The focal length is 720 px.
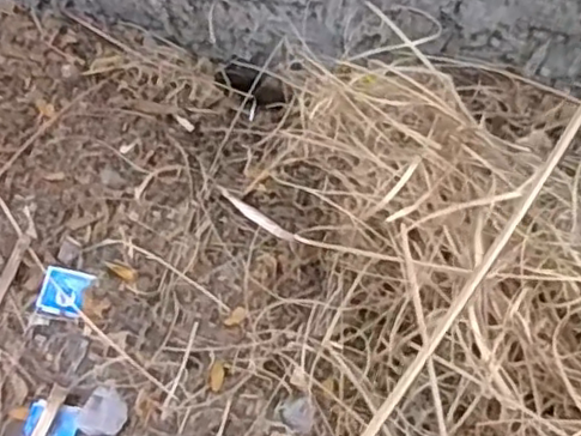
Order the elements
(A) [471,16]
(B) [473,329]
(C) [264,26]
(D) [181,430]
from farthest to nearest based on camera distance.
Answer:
(C) [264,26] → (A) [471,16] → (D) [181,430] → (B) [473,329]

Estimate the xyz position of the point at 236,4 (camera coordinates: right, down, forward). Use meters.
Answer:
(-0.075, -0.299, 1.036)

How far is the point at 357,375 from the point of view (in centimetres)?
84.7

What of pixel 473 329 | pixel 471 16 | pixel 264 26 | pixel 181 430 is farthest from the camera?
pixel 264 26

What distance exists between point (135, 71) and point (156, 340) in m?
0.410

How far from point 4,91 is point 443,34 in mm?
624

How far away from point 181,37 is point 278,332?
49.2cm

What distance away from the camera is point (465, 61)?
1030 millimetres

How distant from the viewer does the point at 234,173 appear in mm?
1003

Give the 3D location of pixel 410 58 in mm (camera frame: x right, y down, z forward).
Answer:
(169, -225, 1025)

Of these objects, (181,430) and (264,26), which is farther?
(264,26)

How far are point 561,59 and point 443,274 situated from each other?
0.405 m

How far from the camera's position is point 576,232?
0.804 m

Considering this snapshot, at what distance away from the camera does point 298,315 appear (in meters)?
0.902

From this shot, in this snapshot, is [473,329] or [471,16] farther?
[471,16]

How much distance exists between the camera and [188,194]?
3.216 feet

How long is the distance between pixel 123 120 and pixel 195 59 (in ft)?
0.481

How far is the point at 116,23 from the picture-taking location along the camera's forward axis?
111.2 centimetres

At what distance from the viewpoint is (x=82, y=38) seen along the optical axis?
1102mm

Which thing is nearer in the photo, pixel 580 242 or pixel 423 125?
pixel 580 242

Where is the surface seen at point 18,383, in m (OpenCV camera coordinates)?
(-0.337, 0.206, 0.903)

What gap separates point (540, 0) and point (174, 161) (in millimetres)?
526

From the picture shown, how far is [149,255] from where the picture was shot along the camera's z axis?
3.114 ft
